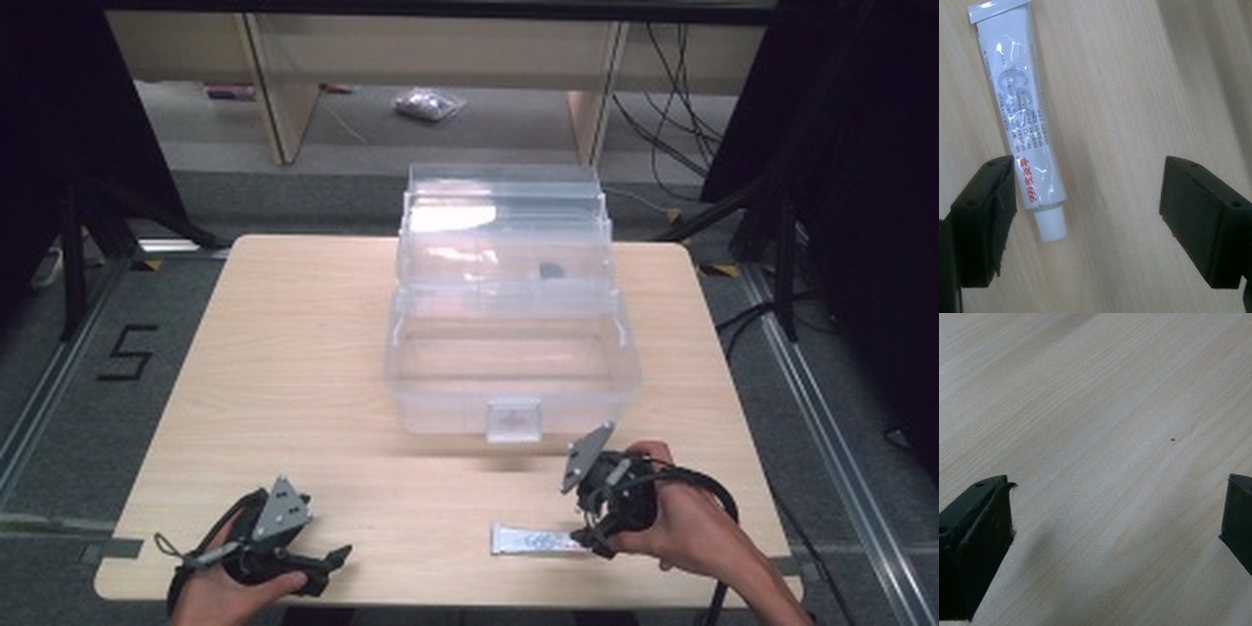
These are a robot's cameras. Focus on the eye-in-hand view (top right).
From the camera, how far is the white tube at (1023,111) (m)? It's roughly 0.133 metres from the lens.
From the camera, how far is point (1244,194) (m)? It's roughly 0.175 metres from the lens.
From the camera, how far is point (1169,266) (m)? It's roughly 0.166 metres from the lens.
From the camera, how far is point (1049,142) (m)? It's roughly 0.135 metres from the lens.
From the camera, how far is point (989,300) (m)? It's roughly 0.147 metres from the lens.
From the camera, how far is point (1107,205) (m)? It's roughly 0.159 metres from the lens.
